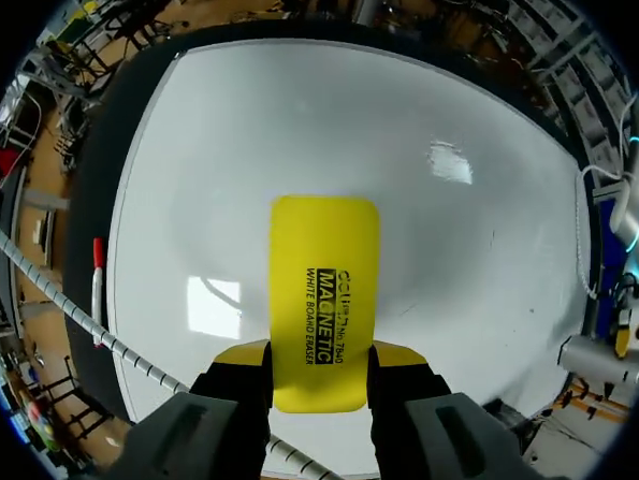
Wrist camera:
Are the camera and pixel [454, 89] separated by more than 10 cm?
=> Yes.
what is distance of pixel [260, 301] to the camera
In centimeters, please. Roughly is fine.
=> 19 cm.
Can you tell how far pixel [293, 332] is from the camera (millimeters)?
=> 85 mm.
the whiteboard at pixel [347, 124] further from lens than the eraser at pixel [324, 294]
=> Yes.
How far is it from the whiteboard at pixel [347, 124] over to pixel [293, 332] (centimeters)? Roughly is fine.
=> 20 cm.
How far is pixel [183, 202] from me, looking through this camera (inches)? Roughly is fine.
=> 8 in.
